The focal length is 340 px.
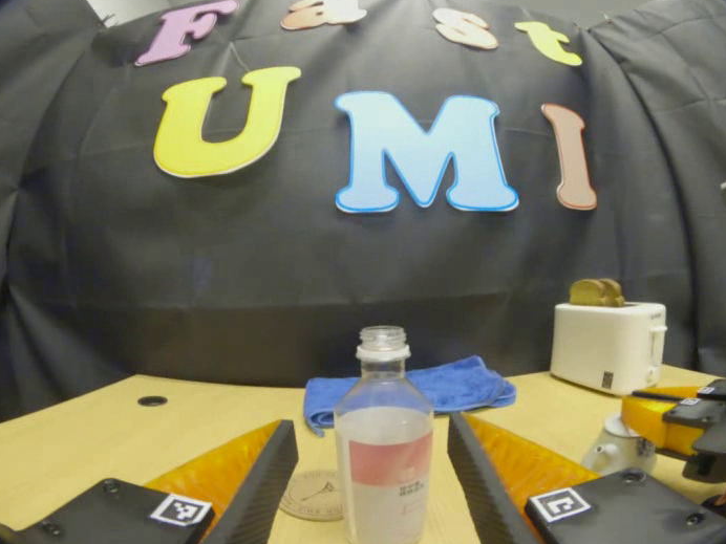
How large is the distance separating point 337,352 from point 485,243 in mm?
382

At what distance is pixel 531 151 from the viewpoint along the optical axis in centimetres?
66.5

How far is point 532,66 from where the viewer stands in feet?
2.285

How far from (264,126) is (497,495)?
29.98 inches

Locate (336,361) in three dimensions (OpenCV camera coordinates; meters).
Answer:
(-0.052, 0.196, 0.626)

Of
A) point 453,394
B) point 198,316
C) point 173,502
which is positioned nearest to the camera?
point 173,502

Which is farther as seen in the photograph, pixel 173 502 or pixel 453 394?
pixel 453 394

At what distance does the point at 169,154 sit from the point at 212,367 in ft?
1.783

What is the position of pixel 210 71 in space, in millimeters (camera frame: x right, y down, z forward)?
(-390, -587, 650)

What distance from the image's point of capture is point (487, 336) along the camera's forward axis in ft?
2.087

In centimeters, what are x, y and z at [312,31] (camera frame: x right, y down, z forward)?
(-13.4, -72.6, 66.6)

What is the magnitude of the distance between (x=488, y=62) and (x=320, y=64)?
44.0cm

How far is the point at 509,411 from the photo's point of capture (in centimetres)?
45.8

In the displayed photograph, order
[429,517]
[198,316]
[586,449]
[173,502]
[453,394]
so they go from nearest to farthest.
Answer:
1. [173,502]
2. [429,517]
3. [586,449]
4. [453,394]
5. [198,316]

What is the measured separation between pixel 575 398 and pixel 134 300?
0.894 meters

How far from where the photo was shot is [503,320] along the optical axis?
637mm

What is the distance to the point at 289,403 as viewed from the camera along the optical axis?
55.5 cm

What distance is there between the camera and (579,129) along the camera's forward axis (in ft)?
2.246

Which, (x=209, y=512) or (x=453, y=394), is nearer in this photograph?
(x=209, y=512)

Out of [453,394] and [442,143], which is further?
[442,143]

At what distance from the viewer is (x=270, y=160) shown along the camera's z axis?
0.636 m

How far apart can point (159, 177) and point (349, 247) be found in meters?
0.469

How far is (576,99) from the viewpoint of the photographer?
0.699 m
